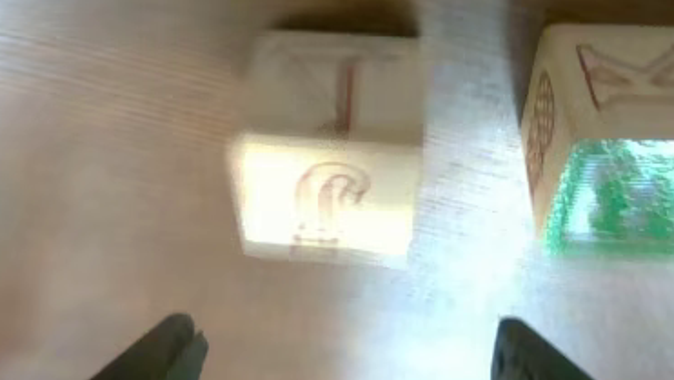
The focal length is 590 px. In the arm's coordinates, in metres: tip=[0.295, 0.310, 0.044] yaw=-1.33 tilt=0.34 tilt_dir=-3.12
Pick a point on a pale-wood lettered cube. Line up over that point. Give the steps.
Pale-wood lettered cube: at (331, 170)
Where the gripper would land: (349, 251)
Offset right in the image ≈ -0.003 m
Offset up in the image ≈ 0.020 m
Image right, in the arm's axes = (cos(yaw), sin(yaw)) = (cos(-1.33), sin(-1.33)) = (0.238, -0.971)
Image up, in the arm's axes = (-sin(yaw), cos(yaw)) = (0.971, 0.238)
Move = offset right × image right + offset up × image up = -0.003 × (0.238, -0.971) + 0.020 × (0.971, 0.238) = (0.019, 0.008) m
New position = tip + move = (0.295, 0.310) + (0.019, 0.008) = (0.314, 0.318) m
Distance to move = √(0.019² + 0.008²) = 0.021 m
Lined up before the move (within 0.02 m)? 0.021 ≥ 0.02, so no
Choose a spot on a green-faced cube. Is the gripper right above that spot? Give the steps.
Green-faced cube: at (647, 159)
Where the gripper would land: (349, 251)
Offset right in the image ≈ 0.042 m
Offset up in the image ≈ 0.030 m
Image right, in the arm's axes = (cos(yaw), sin(yaw)) = (cos(-1.33), sin(-1.33)) = (0.238, -0.971)
Image up, in the arm's axes = (-sin(yaw), cos(yaw)) = (0.971, 0.238)
Move = offset right × image right + offset up × image up = 0.042 × (0.238, -0.971) + 0.030 × (0.971, 0.238) = (0.039, -0.034) m
New position = tip + move = (0.295, 0.310) + (0.039, -0.034) = (0.334, 0.276) m
Distance to move = √(0.039² + (-0.034)²) = 0.052 m
Lined up (within 0.02 m)? 0.052 ≥ 0.02, so no
